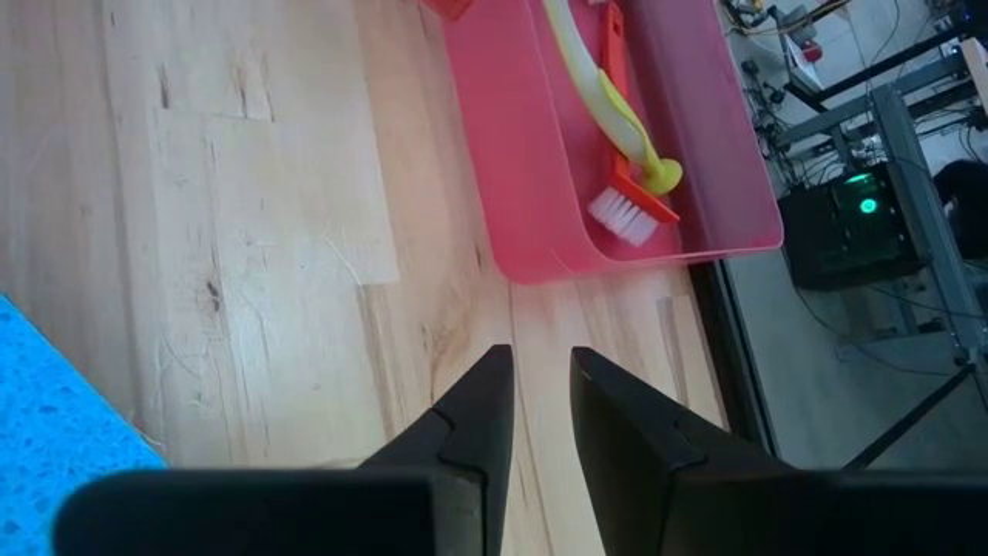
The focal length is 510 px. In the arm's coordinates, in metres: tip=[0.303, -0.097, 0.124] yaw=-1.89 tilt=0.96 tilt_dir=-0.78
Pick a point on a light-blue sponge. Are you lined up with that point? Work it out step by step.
Light-blue sponge: at (70, 442)
Where the gripper would land if lowered vertically: (362, 437)
Error right in the picture ≈ -0.087 m
Error up in the picture ≈ -0.012 m
Picture right, in the arm's axes = (cos(yaw), sin(yaw)) = (cos(-1.89), sin(-1.89)) = (-0.314, -0.949)
Picture up, in the arm's axes = (-sin(yaw), cos(yaw)) = (0.949, -0.314)
Move = error right × picture right + error up × picture up = -0.087 × (-0.314, -0.949) + (-0.012) × (0.949, -0.314) = (0.016, 0.086) m
New position = tip + move = (0.303, -0.097) + (0.016, 0.086) = (0.319, -0.011) m
Distance to move = √(0.016² + 0.086²) = 0.087 m
Lined up (within 0.02 m)? 0.087 ≥ 0.02, so no
